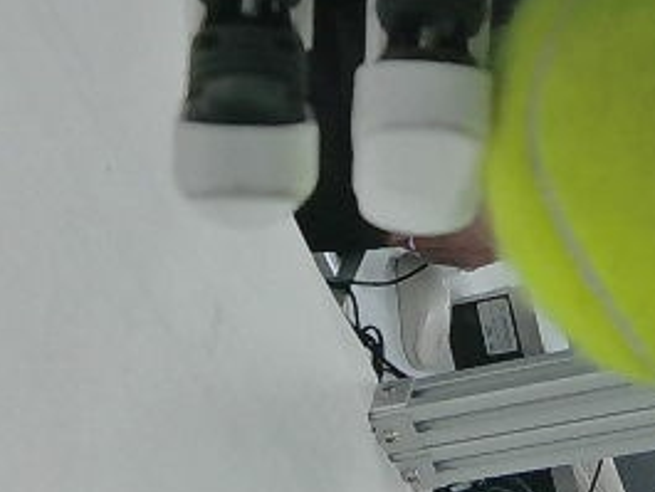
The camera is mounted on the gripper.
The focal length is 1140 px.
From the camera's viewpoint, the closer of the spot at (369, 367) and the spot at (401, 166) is the spot at (401, 166).
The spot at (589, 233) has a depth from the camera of 12.0 cm.
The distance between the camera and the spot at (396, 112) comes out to 13.8 cm.
